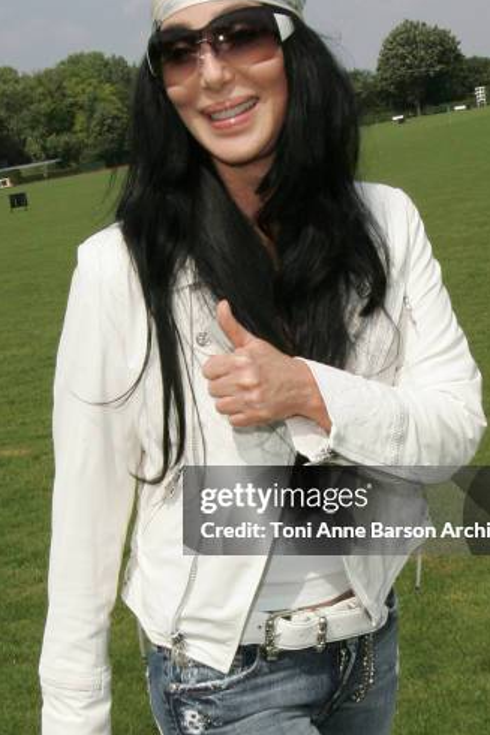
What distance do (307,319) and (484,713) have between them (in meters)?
2.94

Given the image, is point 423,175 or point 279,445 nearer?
point 279,445

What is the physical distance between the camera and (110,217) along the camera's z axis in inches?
98.2

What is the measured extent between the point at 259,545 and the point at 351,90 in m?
0.94

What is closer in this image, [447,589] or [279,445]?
[279,445]

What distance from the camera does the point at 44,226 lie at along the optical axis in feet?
103

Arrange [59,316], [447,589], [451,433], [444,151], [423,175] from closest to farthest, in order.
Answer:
[451,433] < [447,589] < [59,316] < [423,175] < [444,151]

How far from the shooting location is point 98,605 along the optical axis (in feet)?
6.96

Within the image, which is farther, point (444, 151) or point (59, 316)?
point (444, 151)

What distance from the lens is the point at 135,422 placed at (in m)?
2.12

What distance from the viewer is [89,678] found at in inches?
82.7

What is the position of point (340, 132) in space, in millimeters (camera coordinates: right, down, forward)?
(191, -468, 2337)

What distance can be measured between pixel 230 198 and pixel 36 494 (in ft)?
19.7

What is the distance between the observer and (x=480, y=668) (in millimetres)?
4973

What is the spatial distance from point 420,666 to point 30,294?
44.9ft

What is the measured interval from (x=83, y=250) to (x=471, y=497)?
303 cm

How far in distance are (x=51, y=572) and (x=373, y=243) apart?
86 centimetres

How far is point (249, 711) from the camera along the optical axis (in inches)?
81.6

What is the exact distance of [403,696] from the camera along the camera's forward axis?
4839 millimetres

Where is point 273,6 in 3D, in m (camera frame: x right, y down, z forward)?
(0.05, -0.67, 2.18)

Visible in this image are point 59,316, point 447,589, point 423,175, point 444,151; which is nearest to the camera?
point 447,589

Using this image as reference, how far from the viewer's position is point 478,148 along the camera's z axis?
122ft

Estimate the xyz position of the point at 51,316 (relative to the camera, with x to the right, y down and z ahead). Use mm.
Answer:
(-2525, -666, 15404)
